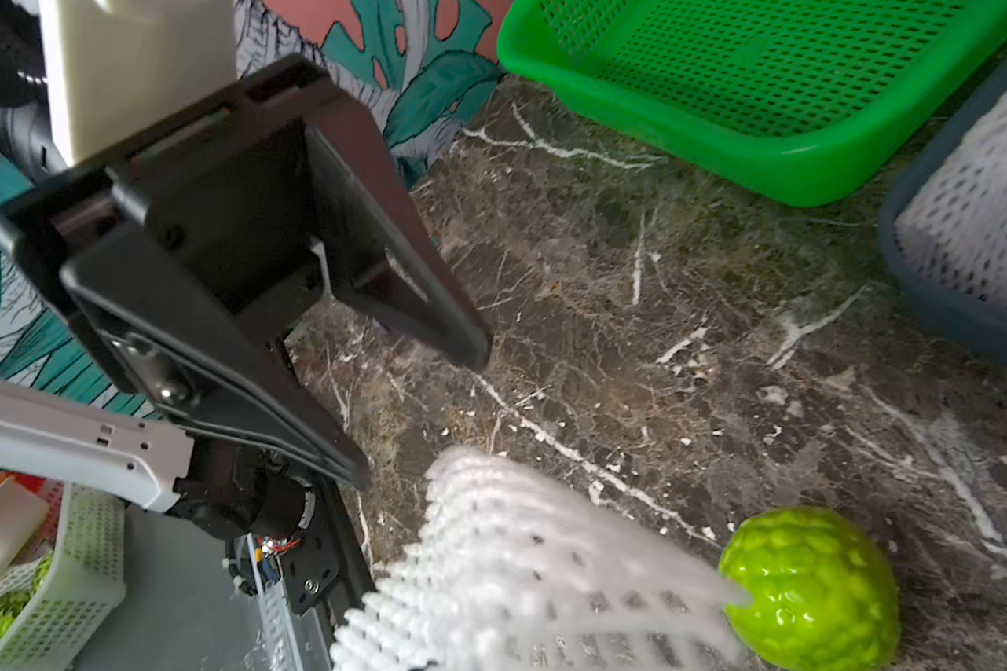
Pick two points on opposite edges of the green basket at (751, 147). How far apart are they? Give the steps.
Physical span ≈ 33.4 cm
Opposite edges: (499, 59), (987, 59)
Span in pixels = 987 - 499 = 488 px
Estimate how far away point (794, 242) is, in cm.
36.9
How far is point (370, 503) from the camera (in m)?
0.52
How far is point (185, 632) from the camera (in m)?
0.61
